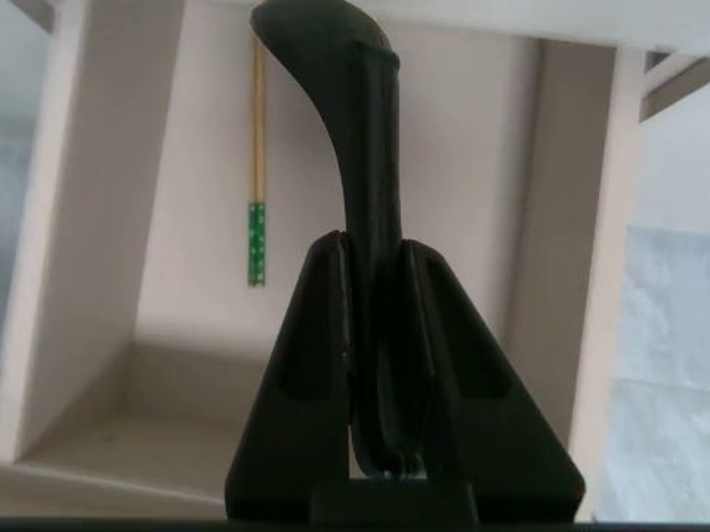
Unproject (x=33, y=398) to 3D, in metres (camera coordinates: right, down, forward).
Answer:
(-0.199, 0.082, 0.292)

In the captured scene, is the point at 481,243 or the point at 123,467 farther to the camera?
the point at 481,243

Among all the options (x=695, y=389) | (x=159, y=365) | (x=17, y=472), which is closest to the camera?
(x=17, y=472)

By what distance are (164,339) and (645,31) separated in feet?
1.347

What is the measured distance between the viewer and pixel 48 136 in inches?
11.58

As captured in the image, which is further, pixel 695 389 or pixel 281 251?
pixel 695 389

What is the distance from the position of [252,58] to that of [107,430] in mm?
341

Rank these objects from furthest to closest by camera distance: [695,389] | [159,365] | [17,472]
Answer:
1. [695,389]
2. [159,365]
3. [17,472]

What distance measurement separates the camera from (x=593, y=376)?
0.931ft

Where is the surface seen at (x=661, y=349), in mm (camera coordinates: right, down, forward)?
(499, 136, 799)

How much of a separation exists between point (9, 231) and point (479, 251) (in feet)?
2.653

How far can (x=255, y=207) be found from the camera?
0.432 m

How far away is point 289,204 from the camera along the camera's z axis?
434mm

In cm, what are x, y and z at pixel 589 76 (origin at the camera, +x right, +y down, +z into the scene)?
(15.4, -12.5, 32.2)

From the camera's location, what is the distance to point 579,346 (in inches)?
11.42

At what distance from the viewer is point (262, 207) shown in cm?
43.2

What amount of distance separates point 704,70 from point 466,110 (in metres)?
0.175

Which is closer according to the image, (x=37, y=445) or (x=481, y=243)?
(x=37, y=445)

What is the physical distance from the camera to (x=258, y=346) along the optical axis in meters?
0.426

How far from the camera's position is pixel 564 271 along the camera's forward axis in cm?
32.5

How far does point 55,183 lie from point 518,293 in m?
0.349

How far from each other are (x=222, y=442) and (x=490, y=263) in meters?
0.269

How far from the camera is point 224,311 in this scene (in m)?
0.427
